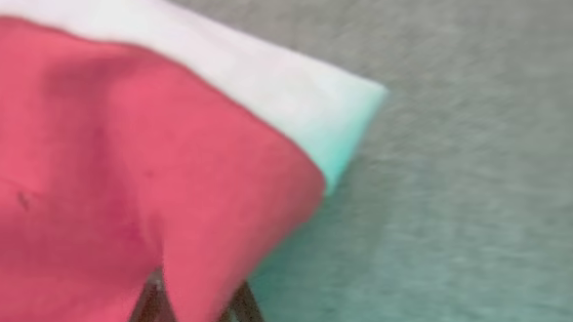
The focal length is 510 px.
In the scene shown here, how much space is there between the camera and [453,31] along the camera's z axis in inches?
4.92

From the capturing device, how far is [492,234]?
10.6cm

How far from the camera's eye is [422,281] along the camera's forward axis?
0.104 metres

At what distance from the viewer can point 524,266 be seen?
104 millimetres

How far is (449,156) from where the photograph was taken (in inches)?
4.46

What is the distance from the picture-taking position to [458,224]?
108 millimetres

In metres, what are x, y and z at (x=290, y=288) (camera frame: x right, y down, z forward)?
(0.001, 0.026, 0.104)

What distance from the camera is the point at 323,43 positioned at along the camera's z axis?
126mm

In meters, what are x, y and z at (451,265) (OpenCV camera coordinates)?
(0.032, 0.021, 0.105)

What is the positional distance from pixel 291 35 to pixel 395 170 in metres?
0.041

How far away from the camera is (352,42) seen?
0.412 feet

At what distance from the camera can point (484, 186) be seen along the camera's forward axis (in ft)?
0.362

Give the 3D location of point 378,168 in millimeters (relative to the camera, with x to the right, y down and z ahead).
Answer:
(19, 2, 113)
